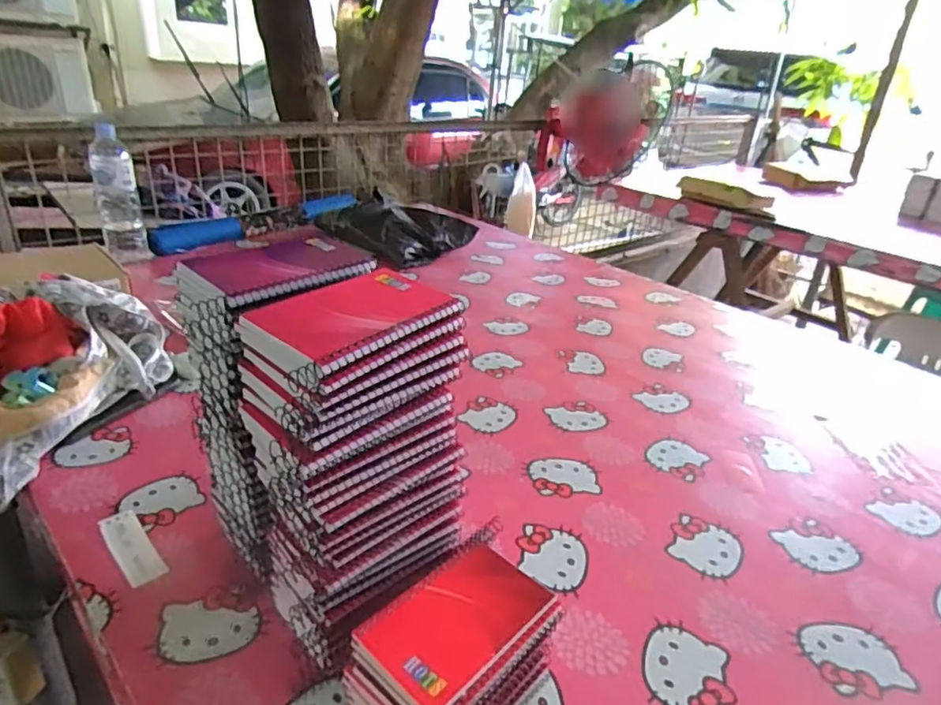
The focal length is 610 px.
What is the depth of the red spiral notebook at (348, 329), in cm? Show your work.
Endpoints: (266, 360), (455, 297)
True span ≈ 13.9 cm
Span in pixels = √((455 − 266)² + (360 − 297)²) = 199 px
Depth = focal length × true span ÷ span in pixels = 610 × 13.9 ÷ 199 = 42.6 cm
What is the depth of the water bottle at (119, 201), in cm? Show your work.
Endpoints: (102, 121), (130, 262)
True span ≈ 29.2 cm
Span in pixels = √((130 − 102)² + (262 − 121)²) = 144 px
Depth = focal length × true span ÷ span in pixels = 610 × 29.2 ÷ 144 = 123.7 cm
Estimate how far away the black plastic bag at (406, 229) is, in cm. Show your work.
Endpoints: (314, 221), (477, 230)
True span ≈ 40.3 cm
Span in pixels = √((477 − 314)² + (230 − 221)²) = 163 px
Depth = focal length × true span ÷ span in pixels = 610 × 40.3 ÷ 163 = 150.8 cm
